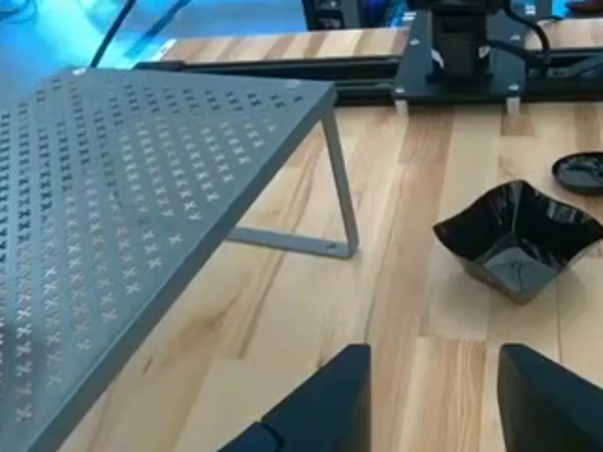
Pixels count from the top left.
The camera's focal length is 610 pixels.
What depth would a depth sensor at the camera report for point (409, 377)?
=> Looks like 14.2 in.
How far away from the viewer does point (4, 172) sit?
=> Approximately 14.5 in.
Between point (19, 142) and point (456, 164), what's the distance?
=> It comes to 12.8 in.
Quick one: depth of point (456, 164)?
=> That's 20.3 in.
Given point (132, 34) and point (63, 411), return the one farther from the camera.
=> My answer is point (132, 34).
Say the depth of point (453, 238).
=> About 15.9 in from the camera.
